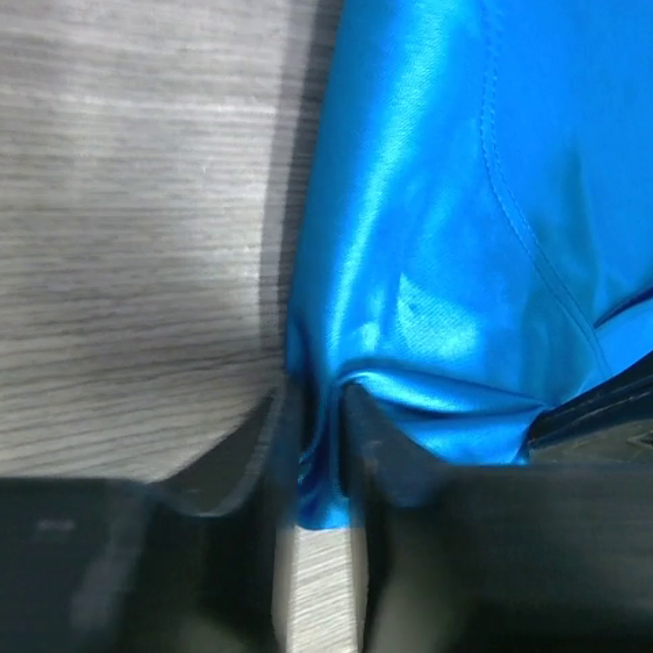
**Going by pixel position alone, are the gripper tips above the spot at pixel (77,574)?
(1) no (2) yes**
(2) yes

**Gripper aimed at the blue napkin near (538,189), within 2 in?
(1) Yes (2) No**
(2) No

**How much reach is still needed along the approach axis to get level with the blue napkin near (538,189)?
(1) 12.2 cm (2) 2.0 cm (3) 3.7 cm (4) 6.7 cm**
(4) 6.7 cm

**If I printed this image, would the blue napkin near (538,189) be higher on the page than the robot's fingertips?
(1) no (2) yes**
(2) yes

